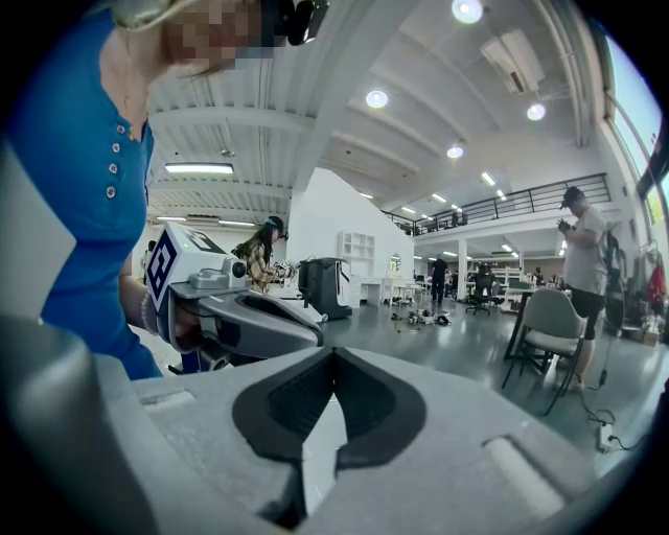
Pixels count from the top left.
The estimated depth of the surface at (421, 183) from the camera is 21.3 feet.
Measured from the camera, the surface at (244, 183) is 9.2 feet away.
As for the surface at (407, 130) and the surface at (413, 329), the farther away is the surface at (407, 130).
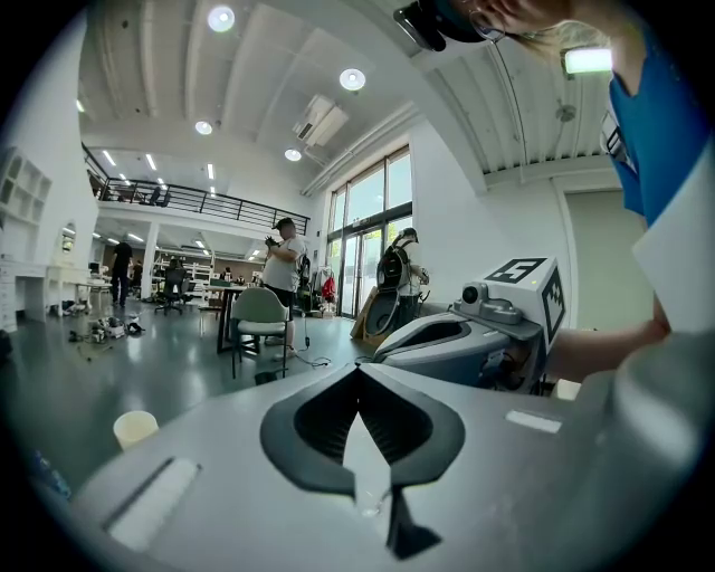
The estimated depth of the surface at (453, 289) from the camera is 7.7 feet.
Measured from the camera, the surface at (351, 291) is 15.2 feet away.
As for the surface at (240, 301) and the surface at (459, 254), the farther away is the surface at (459, 254).
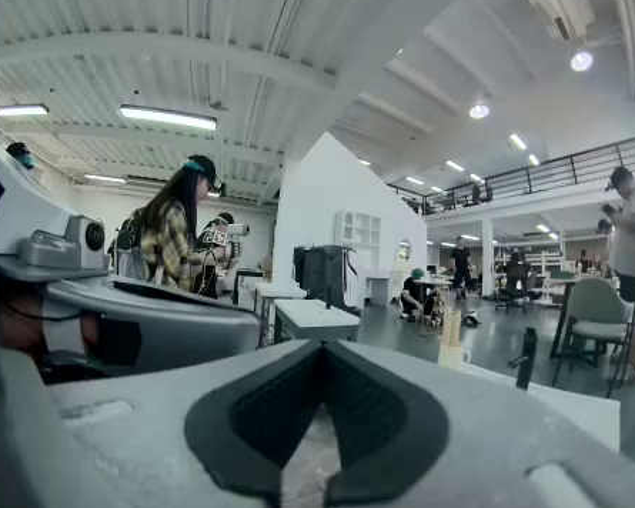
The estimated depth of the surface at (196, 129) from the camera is 8.7 feet.
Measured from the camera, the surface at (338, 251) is 9.2 feet away.
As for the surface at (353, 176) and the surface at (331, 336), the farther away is the surface at (353, 176).
